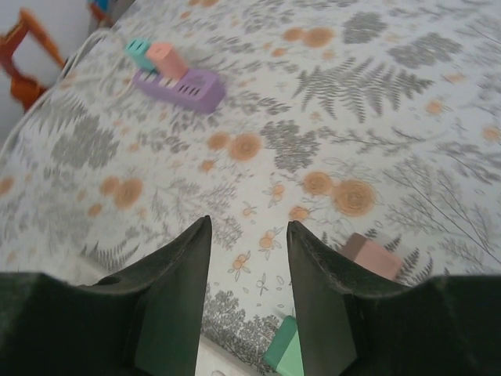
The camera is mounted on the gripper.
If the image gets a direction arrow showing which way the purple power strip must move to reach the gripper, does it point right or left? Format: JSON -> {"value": "right"}
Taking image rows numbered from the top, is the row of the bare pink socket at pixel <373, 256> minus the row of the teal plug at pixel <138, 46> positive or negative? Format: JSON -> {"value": "positive"}
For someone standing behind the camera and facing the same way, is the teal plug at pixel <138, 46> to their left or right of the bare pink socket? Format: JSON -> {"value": "left"}
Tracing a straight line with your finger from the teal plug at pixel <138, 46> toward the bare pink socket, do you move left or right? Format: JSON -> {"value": "right"}
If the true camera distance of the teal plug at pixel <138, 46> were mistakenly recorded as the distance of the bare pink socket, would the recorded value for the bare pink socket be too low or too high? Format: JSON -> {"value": "too high"}
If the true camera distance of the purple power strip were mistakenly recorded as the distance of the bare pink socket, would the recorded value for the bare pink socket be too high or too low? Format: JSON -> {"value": "too high"}
